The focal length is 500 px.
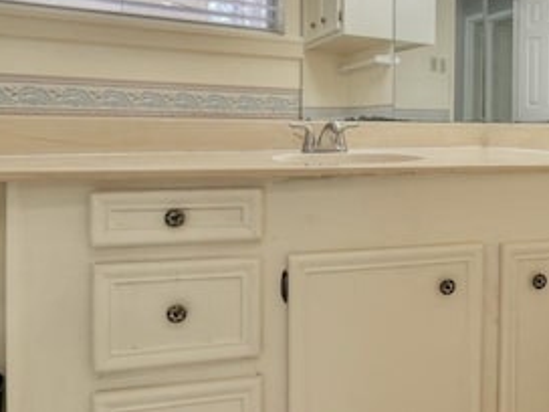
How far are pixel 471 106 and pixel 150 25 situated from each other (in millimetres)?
1101

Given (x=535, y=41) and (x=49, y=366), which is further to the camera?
(x=535, y=41)

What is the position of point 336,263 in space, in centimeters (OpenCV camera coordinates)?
(14, 12, 108)

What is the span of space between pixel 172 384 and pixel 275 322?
22 cm

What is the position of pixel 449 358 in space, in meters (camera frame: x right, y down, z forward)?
(0.40, 0.34, 1.13)

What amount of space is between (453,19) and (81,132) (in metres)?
1.27

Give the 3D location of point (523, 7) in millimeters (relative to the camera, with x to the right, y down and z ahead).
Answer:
(877, -701, 1529)

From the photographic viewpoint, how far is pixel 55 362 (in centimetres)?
112

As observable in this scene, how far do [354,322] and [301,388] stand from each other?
0.55ft

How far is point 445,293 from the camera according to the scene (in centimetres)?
110

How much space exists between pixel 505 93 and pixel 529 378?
98 centimetres

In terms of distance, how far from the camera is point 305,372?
112 centimetres

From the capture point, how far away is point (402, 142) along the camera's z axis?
157cm

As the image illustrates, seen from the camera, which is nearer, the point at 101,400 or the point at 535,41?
the point at 101,400

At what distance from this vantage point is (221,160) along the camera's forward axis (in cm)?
126

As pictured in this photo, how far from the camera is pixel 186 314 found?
1.09m

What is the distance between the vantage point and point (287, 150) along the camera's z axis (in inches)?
59.0

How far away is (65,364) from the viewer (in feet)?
3.68

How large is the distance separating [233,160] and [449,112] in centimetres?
90

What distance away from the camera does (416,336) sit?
1115 mm

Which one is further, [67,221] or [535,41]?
[535,41]
